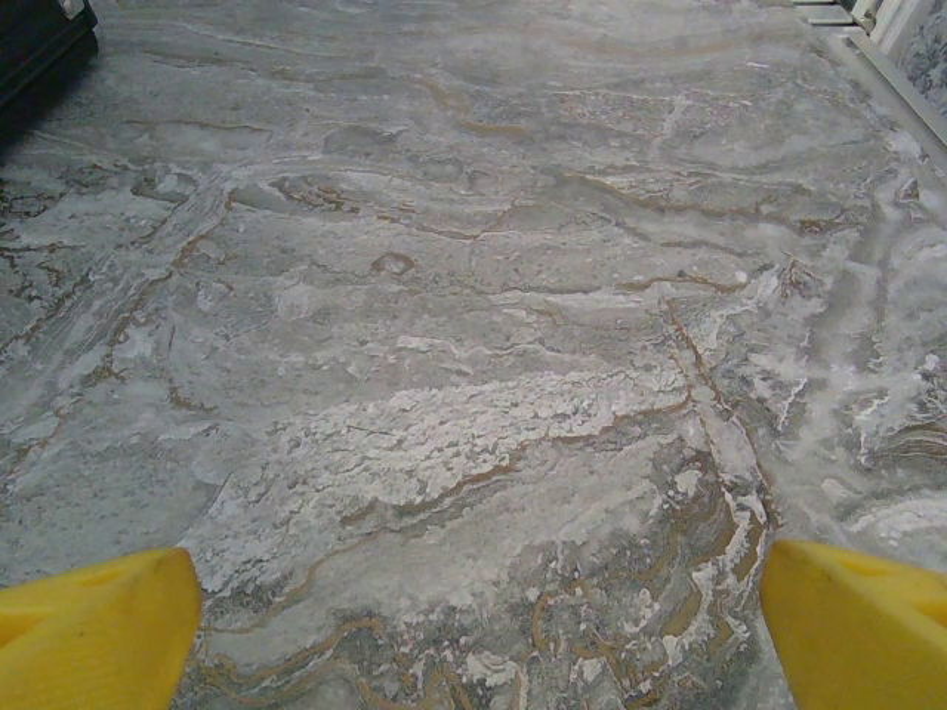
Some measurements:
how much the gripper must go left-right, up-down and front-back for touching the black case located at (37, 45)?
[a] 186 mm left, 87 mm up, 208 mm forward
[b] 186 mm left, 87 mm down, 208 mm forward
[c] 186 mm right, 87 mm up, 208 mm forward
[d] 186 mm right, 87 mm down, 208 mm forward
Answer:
[a]
